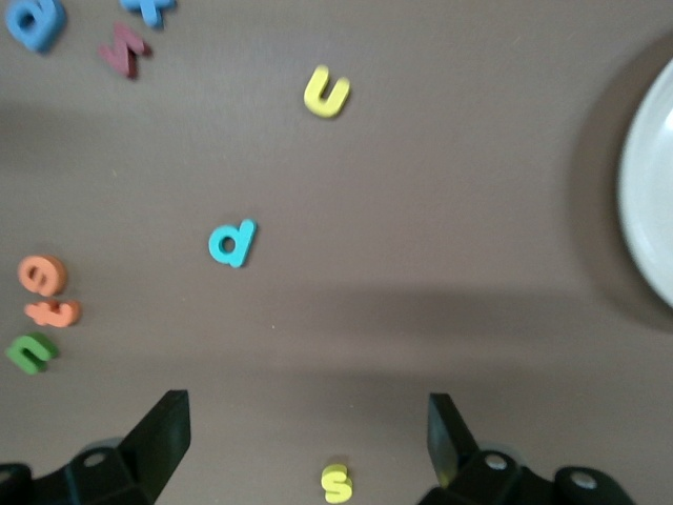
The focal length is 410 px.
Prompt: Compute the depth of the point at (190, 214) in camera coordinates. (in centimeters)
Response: ~26.5 cm

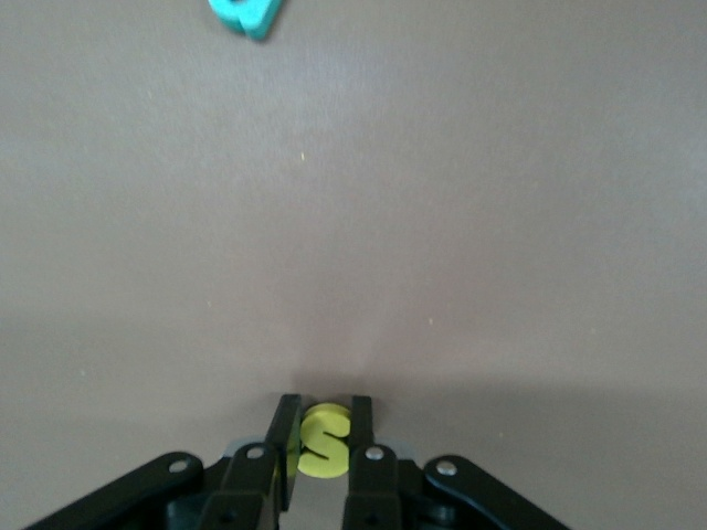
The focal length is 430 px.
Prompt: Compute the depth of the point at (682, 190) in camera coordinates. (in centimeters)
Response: ~15.4 cm

